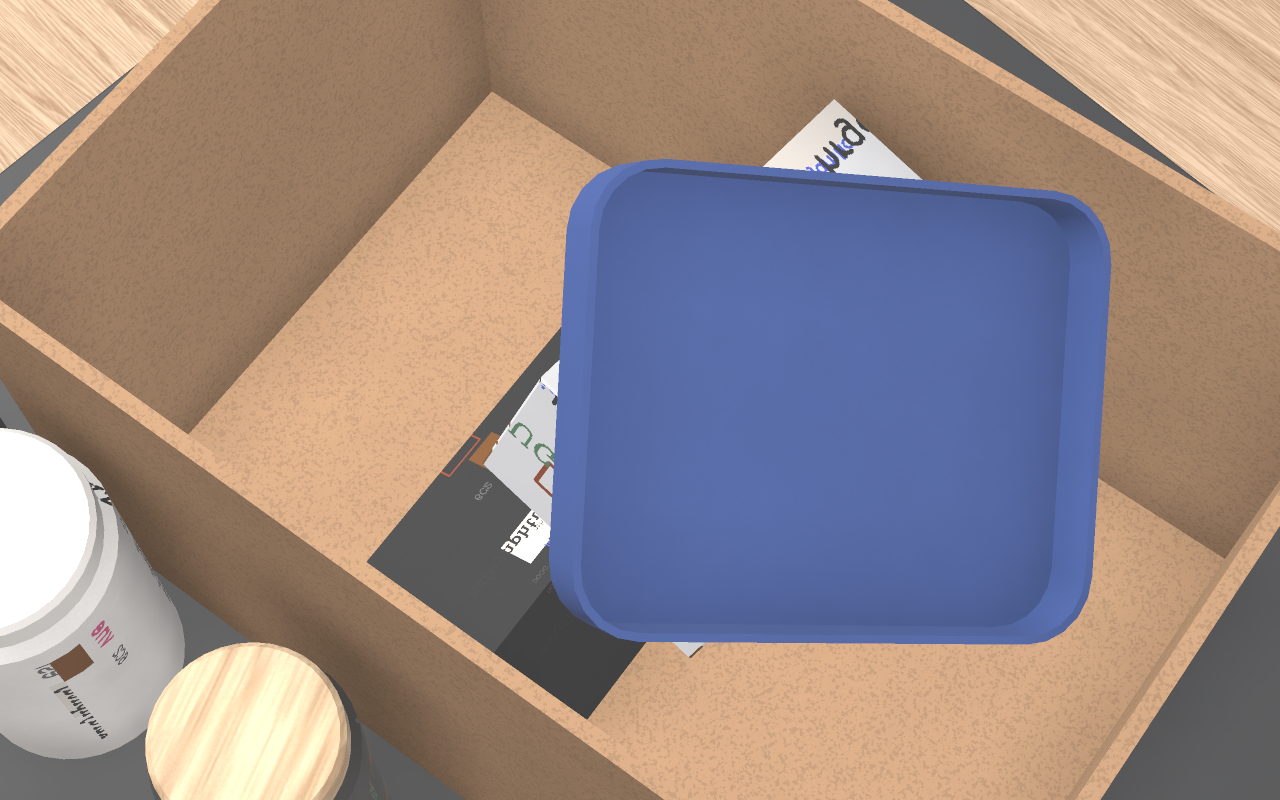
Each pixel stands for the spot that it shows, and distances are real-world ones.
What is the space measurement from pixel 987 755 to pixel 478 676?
0.900 feet

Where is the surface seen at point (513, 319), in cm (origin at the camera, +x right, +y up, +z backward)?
(-5.3, 3.4, -92.6)

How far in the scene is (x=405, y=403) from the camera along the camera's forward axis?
0.910 m

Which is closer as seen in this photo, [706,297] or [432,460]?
[706,297]

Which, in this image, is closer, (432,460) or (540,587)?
(540,587)

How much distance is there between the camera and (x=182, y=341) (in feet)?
2.794

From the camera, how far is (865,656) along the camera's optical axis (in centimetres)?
86.5

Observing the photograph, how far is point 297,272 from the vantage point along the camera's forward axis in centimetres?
90.5

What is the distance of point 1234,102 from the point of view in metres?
1.965

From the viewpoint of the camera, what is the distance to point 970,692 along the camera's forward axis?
859mm

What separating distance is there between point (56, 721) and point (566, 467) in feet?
0.857

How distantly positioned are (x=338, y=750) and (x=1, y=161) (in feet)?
4.428

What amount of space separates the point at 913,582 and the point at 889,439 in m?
0.046

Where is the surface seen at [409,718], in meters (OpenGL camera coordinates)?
(-0.081, -0.112, -0.781)

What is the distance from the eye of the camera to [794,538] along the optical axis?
68.4 cm

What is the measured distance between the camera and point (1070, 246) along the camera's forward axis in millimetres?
709

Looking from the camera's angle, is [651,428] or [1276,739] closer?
[651,428]
